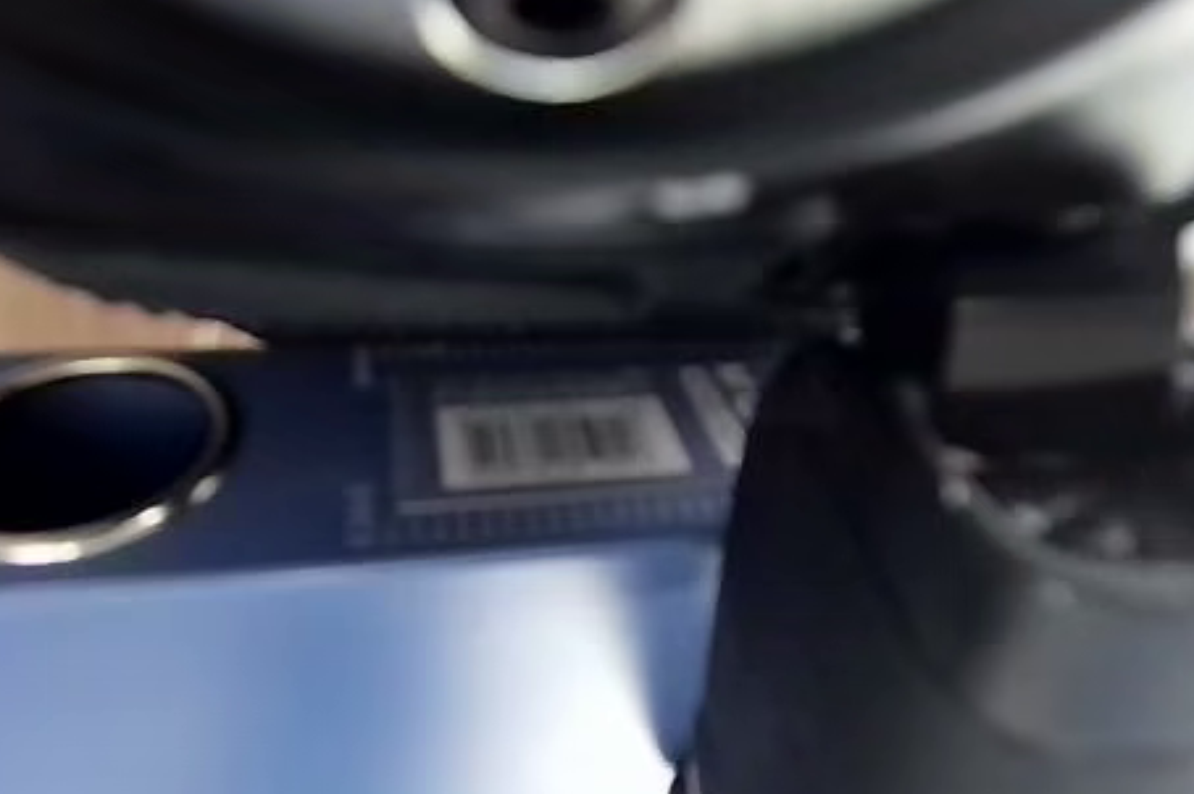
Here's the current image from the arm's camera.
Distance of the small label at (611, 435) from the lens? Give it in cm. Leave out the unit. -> 6.0
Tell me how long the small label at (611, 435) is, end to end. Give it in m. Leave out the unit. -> 0.018
